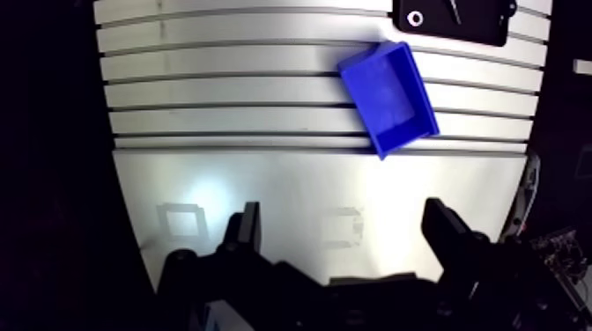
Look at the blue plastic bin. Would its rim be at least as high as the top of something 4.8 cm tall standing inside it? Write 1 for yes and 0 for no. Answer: 1
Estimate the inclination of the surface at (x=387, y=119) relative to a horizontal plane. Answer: 2 deg
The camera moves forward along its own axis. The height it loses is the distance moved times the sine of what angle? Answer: 65 deg
